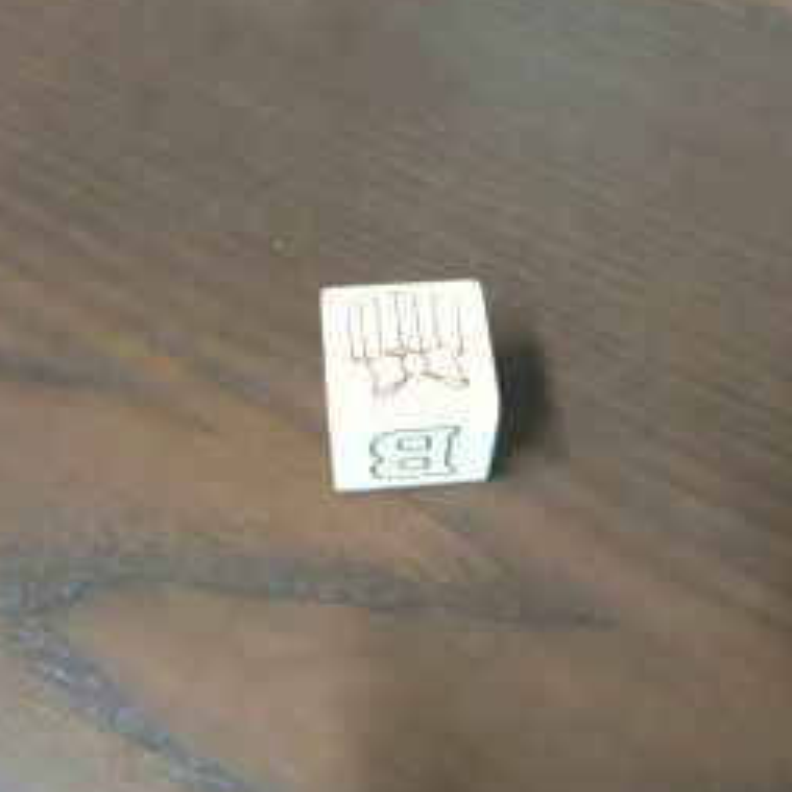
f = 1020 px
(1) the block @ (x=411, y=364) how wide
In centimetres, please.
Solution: 3.1 cm wide.
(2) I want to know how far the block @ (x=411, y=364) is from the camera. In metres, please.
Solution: About 0.183 m from the camera.
